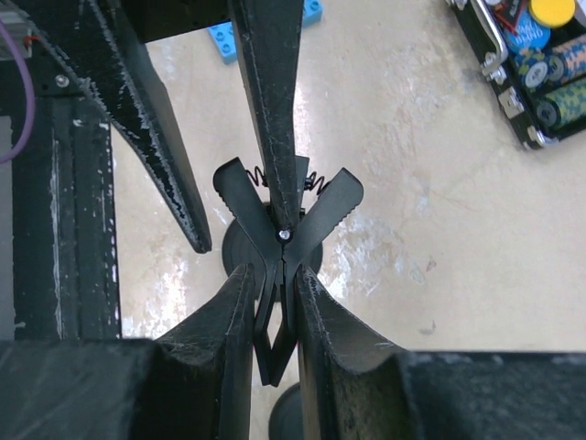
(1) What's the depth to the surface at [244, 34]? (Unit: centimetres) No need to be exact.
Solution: 10
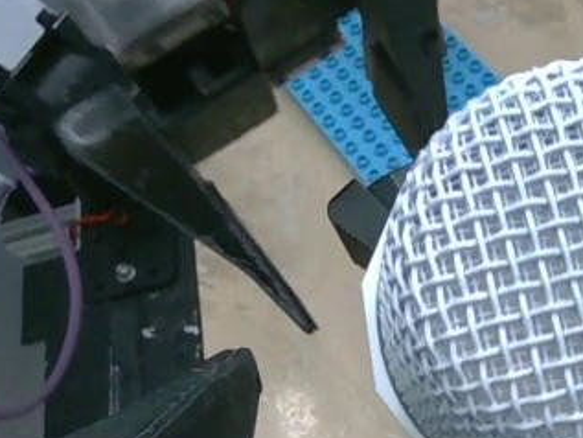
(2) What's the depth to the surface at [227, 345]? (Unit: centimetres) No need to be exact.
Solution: 56
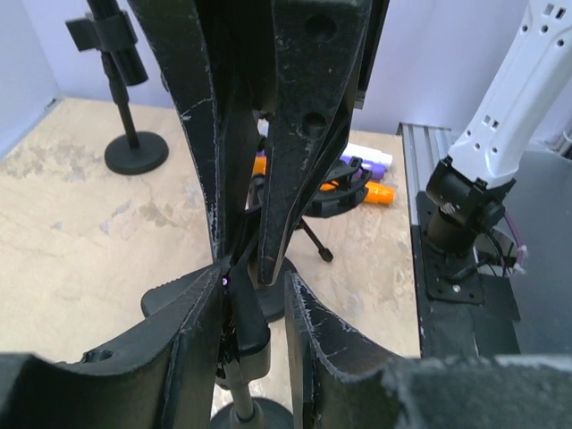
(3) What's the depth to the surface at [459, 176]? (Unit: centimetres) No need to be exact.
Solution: 46
